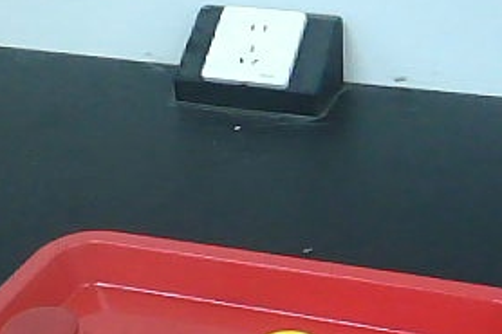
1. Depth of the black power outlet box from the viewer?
about 32.9 inches
